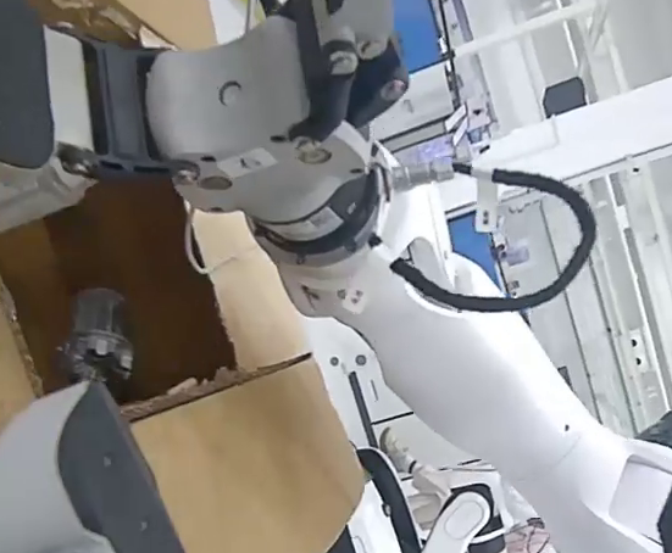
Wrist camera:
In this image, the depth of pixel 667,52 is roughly 660.9 centimetres.
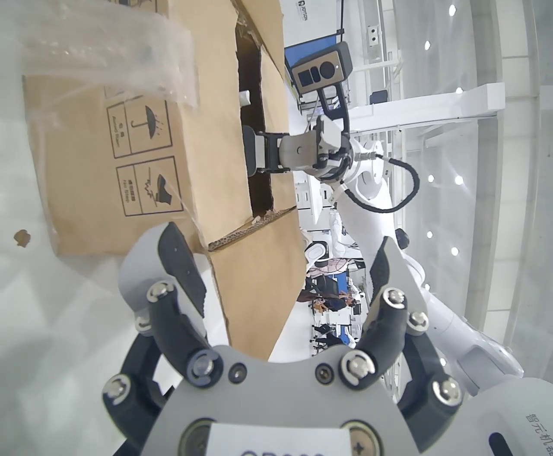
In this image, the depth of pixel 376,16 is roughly 491.6 centimetres.
